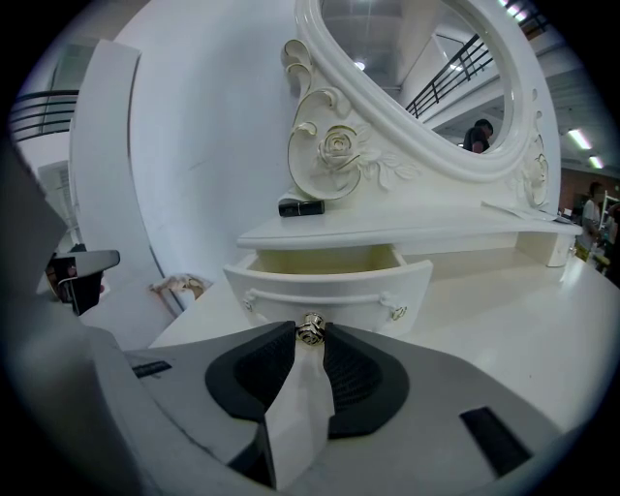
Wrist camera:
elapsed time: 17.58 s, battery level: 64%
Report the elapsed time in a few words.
17.58 s
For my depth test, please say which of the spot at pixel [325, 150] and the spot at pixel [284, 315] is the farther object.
The spot at pixel [325, 150]
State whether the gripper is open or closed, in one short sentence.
The gripper is closed on a small ornate knob.
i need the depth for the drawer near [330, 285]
10.1cm
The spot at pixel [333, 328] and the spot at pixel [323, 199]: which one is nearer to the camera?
The spot at pixel [333, 328]
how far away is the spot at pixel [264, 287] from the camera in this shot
11.1cm
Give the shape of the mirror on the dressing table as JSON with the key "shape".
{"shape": "oval"}
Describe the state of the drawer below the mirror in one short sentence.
The drawer is pulled partly open.
